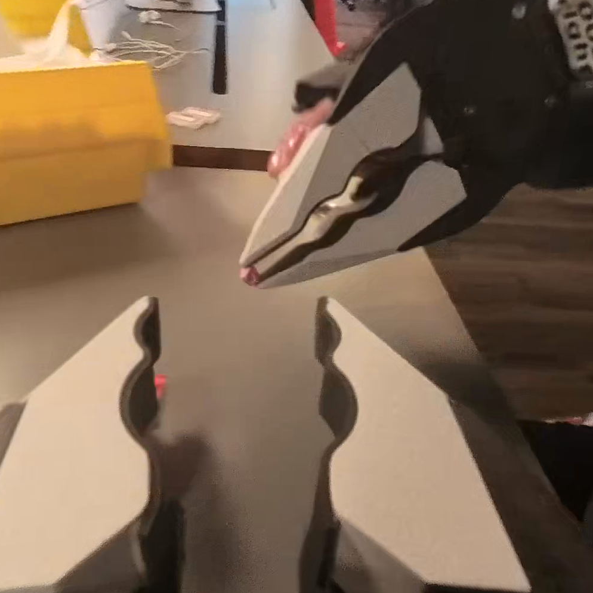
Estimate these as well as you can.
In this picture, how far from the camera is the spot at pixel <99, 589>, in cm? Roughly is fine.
~6 centimeters.

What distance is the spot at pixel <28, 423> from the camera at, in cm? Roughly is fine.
~8 centimeters.

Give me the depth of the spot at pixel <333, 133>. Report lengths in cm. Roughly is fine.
~20 centimeters.

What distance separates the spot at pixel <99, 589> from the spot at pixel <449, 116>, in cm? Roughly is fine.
~22 centimeters.

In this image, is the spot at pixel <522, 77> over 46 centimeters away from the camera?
No.

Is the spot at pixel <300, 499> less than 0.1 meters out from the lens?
No.

